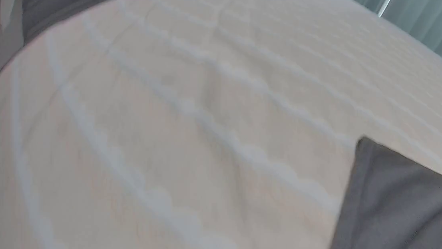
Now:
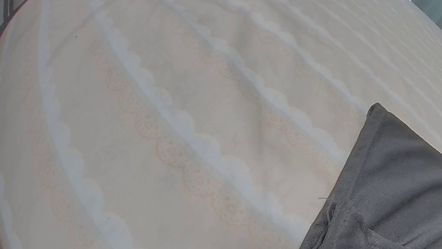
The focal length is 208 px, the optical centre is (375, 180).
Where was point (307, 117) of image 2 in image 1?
[289, 168]
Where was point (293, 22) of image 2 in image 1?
[263, 63]
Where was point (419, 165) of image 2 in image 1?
[418, 192]
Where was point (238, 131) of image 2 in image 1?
[218, 200]
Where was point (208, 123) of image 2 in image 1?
[186, 197]
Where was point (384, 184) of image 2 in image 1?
[384, 225]
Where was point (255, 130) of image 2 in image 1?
[236, 196]
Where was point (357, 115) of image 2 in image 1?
[344, 152]
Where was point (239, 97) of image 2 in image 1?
[214, 161]
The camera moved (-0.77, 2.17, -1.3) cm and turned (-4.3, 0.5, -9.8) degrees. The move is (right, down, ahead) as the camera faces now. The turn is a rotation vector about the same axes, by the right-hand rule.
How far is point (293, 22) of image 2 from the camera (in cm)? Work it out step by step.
Match in image 1: (263, 63)
Lens distortion: too large to triangulate
Estimated depth: about 22.3 cm
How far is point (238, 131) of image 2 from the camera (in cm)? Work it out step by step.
Match in image 1: (218, 200)
Lens distortion: too large to triangulate
Estimated depth: about 13.1 cm
